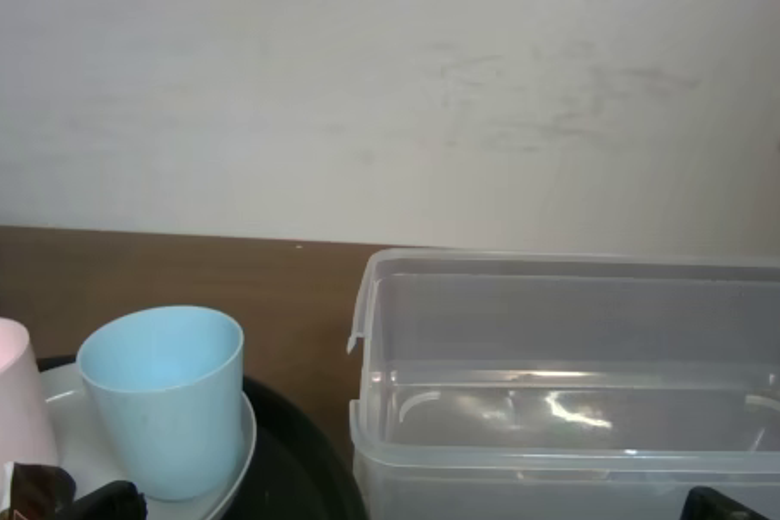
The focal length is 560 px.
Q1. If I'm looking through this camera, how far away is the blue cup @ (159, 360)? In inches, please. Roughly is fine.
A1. ~12 inches

